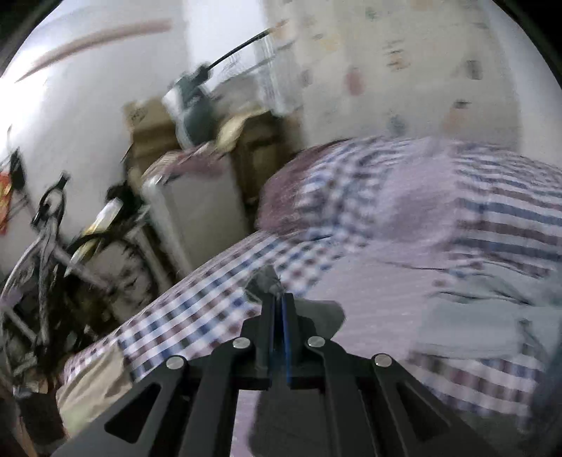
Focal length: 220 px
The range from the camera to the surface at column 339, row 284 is 44cm.
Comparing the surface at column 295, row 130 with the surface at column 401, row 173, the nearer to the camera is the surface at column 401, row 173.
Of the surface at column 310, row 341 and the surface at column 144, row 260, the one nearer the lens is the surface at column 310, row 341.
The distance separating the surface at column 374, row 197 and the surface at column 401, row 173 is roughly 10cm.
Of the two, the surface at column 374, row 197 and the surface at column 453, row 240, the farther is the surface at column 374, row 197.
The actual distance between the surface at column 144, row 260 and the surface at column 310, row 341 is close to 133cm.
